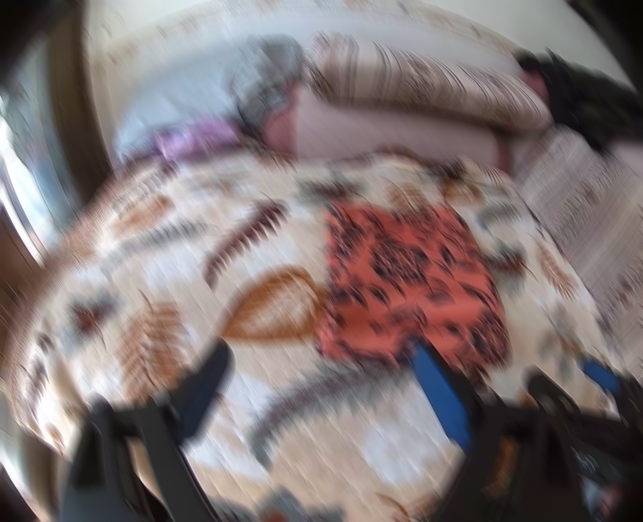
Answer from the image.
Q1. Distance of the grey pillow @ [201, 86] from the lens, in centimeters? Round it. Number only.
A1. 51

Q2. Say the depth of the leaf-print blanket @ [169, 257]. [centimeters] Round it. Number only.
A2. 35

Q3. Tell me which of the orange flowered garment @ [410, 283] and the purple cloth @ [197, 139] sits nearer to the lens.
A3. orange flowered garment

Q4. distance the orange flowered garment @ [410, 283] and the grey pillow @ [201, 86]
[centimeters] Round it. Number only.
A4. 77

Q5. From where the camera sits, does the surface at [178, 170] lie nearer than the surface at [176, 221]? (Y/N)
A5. N

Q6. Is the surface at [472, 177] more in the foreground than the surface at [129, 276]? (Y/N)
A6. N

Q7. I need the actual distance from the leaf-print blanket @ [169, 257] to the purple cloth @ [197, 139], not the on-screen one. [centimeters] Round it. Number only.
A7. 34

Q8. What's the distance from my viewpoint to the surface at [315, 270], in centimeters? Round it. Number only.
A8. 34

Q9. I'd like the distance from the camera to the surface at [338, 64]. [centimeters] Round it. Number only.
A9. 39

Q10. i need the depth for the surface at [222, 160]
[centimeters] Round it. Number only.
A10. 55

